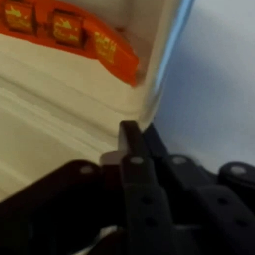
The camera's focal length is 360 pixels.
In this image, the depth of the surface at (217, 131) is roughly 0.239 m.
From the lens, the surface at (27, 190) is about 0.107 m away.
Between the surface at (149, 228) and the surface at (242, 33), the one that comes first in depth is the surface at (149, 228).
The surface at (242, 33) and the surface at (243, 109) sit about 0.045 m from each other.
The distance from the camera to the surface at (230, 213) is 0.099 m.
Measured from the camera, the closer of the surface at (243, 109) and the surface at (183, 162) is the surface at (183, 162).
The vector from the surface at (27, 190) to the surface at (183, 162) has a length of 0.056 m.
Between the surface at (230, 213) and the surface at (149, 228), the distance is 0.023 m.
